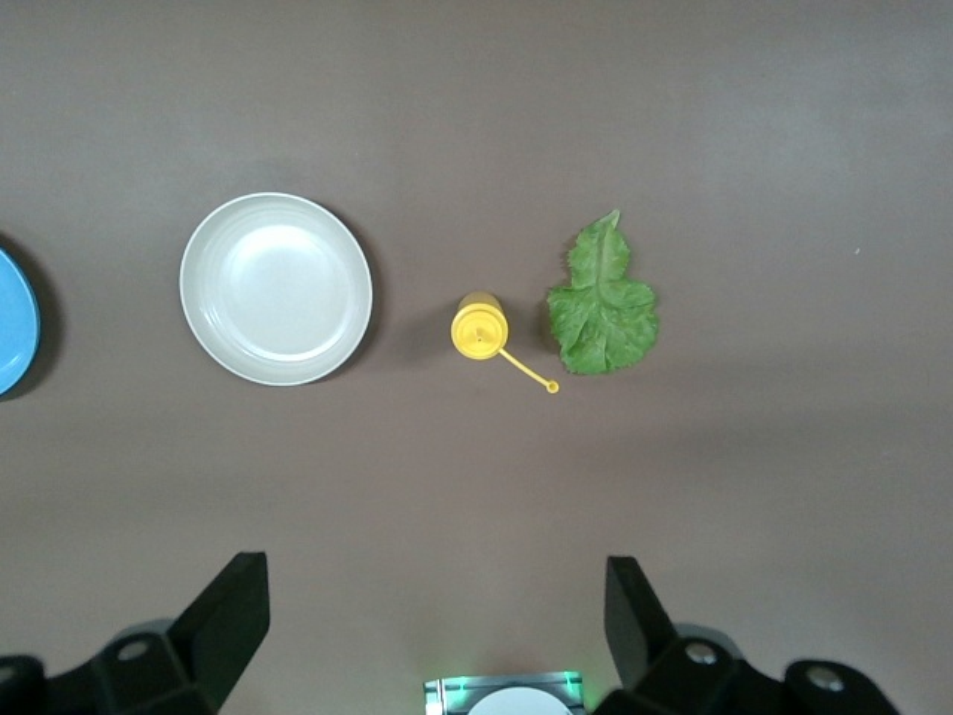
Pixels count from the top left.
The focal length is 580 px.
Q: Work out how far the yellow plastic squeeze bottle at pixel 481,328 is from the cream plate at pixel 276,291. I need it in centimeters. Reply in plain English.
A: The yellow plastic squeeze bottle at pixel 481,328 and the cream plate at pixel 276,291 sit about 26.2 cm from each other.
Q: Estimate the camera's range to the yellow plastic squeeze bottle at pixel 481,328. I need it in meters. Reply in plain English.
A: The yellow plastic squeeze bottle at pixel 481,328 lies at roughly 0.469 m from the camera.
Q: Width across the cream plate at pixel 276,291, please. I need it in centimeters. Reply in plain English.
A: The estimated width of the cream plate at pixel 276,291 is 19.7 cm.
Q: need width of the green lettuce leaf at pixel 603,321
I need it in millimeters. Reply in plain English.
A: A grasp on the green lettuce leaf at pixel 603,321 requires a jaw opening of about 98 mm.
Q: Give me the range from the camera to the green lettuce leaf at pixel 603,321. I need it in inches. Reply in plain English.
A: Along the camera's viewing axis, the green lettuce leaf at pixel 603,321 is 24.0 in out.
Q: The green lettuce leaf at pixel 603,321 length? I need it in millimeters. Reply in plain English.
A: Judging from the image, the green lettuce leaf at pixel 603,321 is about 138 mm long.
